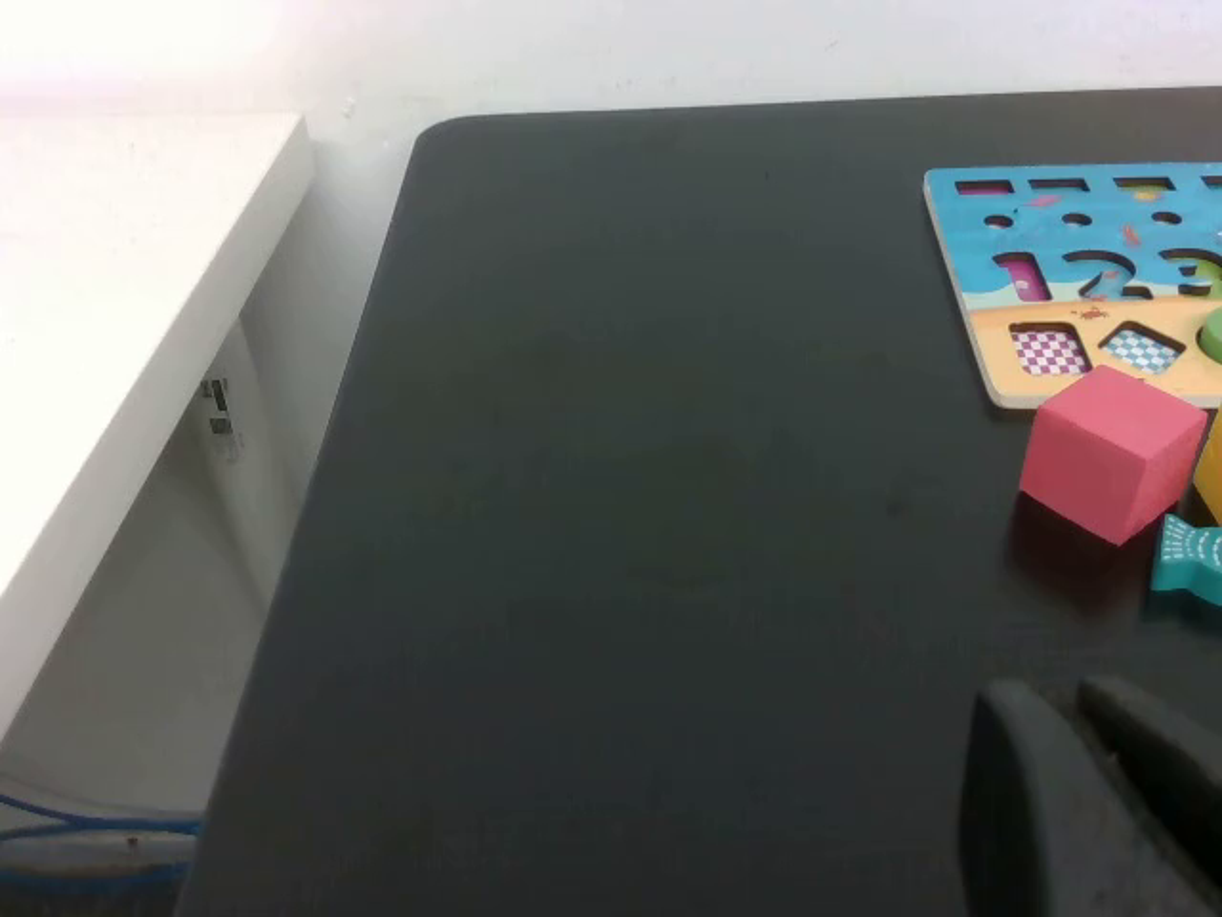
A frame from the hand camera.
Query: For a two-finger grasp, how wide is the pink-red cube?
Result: 5.3 centimetres
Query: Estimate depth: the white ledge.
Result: 46.4 centimetres
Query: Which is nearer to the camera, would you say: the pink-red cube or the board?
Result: the pink-red cube
